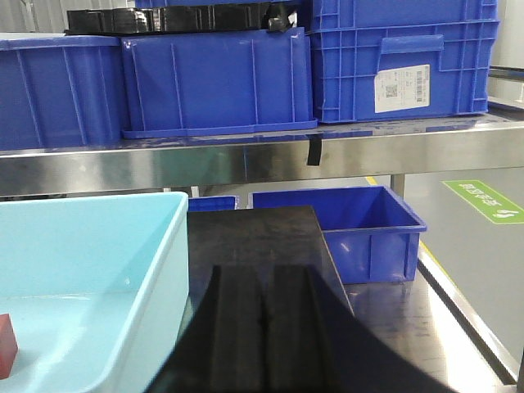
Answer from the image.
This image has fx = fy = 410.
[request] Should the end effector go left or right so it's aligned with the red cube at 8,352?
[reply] left
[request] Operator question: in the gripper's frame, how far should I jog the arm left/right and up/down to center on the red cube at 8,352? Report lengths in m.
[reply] 0.197 m to the left, 0.167 m down
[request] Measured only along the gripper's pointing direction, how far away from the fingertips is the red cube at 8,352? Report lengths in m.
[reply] 0.152 m
